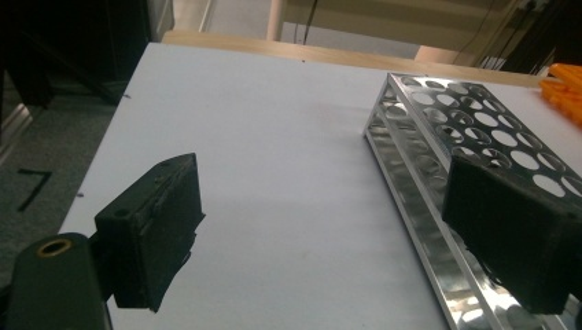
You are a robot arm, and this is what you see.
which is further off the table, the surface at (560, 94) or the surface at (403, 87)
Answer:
surface at (403, 87)
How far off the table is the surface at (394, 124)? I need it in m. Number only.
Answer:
0.043
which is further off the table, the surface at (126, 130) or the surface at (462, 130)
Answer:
surface at (462, 130)
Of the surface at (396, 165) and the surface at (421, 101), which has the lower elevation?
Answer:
surface at (396, 165)
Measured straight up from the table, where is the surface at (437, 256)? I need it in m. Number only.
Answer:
0.019
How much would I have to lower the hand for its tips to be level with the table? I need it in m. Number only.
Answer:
0.106
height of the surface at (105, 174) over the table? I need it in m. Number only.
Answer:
0.000
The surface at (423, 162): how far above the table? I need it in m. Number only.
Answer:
0.048
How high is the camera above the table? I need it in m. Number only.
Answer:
0.182
